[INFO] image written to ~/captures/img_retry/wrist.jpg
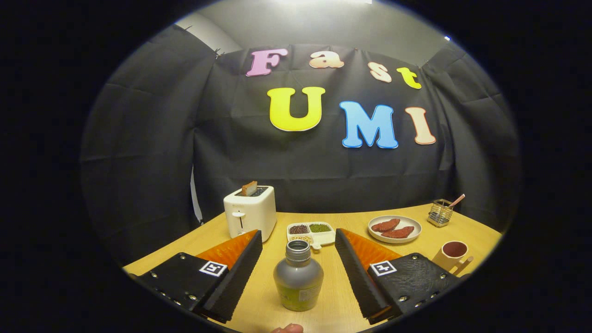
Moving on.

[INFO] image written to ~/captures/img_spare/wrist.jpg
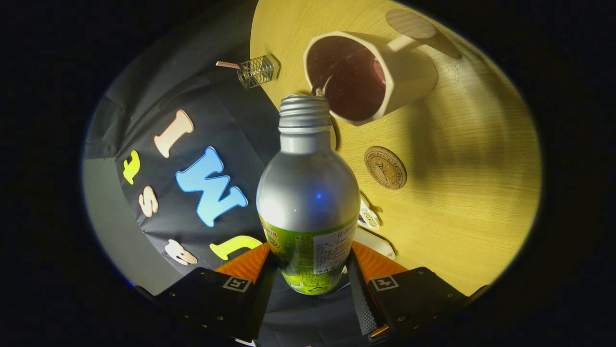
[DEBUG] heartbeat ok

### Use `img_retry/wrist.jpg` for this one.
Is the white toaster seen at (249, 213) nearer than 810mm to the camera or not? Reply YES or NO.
YES

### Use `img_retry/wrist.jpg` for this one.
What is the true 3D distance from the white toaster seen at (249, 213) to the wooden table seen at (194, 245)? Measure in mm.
229mm

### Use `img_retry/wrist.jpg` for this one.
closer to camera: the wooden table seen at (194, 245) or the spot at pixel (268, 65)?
The wooden table seen at (194, 245)

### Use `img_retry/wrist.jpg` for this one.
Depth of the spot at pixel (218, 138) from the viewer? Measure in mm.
743mm

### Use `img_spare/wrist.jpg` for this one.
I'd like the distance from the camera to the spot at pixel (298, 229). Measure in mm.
78mm

